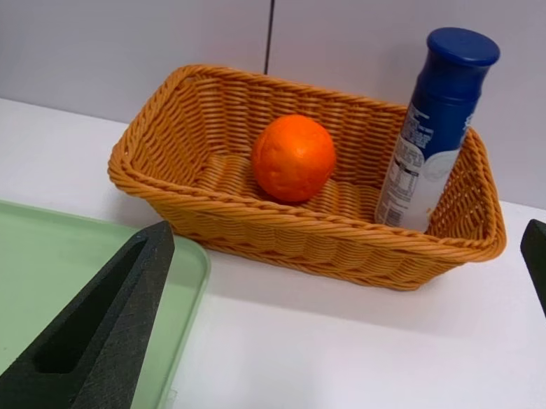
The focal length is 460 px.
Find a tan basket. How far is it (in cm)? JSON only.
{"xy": [180, 159], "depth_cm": 41.1}
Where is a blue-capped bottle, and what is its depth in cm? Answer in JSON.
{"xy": [463, 53], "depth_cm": 29.0}
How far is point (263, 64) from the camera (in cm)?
43.6
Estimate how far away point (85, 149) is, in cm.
45.9
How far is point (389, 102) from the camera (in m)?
0.441
